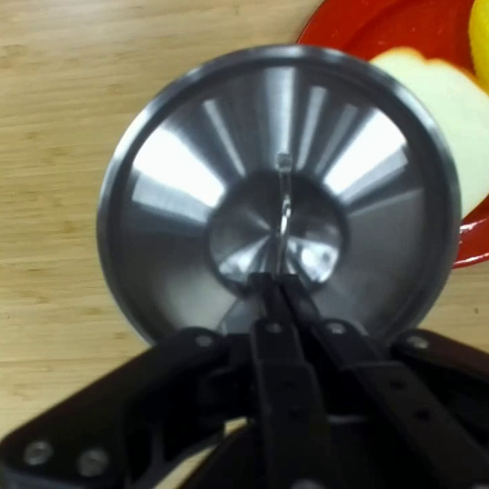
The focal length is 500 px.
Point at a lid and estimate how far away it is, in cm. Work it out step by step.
Location: (281, 172)
Edge pixels: (101, 193), (457, 191)
Span in pixels = sqrt((457 - 101)**2 + (193 - 191)**2) = 356 px
Physical span ~ 12.8 cm
Depth = focal length * physical span / span in pixels = 500 * 12.8 / 356 = 18.0 cm
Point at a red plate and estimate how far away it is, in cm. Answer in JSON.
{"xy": [354, 26], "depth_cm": 36.7}
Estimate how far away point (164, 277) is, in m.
0.190
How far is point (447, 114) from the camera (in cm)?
34.7
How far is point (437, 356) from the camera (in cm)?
11.5
